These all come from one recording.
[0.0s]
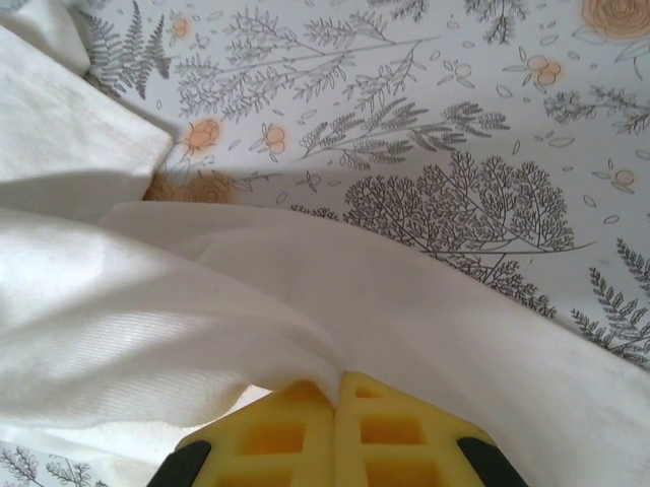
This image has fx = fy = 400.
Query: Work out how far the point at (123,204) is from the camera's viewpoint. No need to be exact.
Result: approximately 0.22 meters
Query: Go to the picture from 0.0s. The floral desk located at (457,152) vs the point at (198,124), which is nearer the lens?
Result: the floral desk located at (457,152)
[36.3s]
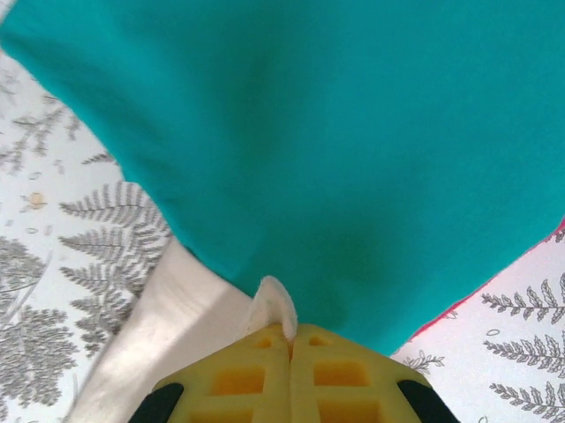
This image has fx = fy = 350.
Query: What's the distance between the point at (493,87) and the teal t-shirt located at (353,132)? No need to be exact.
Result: approximately 0.04 meters
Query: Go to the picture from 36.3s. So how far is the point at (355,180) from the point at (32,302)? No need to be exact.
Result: approximately 0.20 meters
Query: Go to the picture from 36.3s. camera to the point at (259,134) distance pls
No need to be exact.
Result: approximately 0.13 meters
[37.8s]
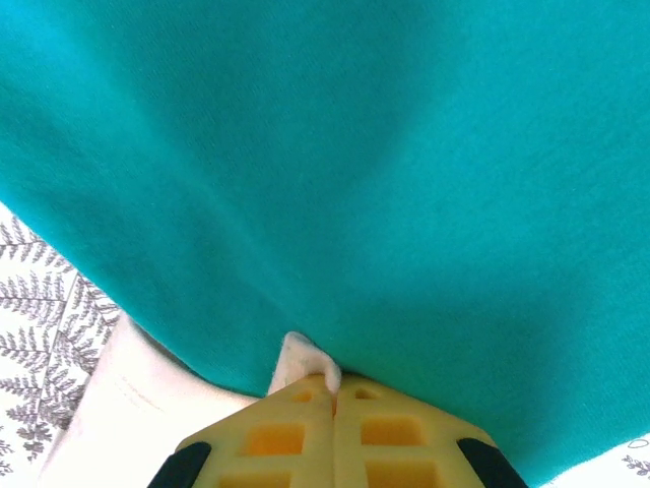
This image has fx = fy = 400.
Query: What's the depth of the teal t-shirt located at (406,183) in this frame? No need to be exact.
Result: approximately 0.07 meters
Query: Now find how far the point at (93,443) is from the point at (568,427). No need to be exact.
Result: approximately 0.15 meters
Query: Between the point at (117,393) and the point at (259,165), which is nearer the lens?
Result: the point at (259,165)
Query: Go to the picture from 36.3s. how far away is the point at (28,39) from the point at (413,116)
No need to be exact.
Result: approximately 0.15 meters
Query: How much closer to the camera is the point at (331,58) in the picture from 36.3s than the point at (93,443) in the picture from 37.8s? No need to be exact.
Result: 0.02 meters
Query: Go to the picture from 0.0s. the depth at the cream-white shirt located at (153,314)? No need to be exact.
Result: approximately 0.12 meters
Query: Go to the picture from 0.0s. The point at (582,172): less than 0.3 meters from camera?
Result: yes
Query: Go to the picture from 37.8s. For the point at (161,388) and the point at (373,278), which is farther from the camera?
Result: the point at (161,388)
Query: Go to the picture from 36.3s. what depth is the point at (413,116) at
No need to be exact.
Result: approximately 0.11 meters
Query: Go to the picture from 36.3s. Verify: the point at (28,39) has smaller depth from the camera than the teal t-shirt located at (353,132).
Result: no
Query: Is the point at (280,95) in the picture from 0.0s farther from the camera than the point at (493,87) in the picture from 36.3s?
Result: yes
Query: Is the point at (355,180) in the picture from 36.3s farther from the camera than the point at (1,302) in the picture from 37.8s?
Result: no
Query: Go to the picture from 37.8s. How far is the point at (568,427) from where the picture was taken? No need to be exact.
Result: approximately 0.08 meters
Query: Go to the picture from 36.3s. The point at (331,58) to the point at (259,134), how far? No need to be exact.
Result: approximately 0.04 meters
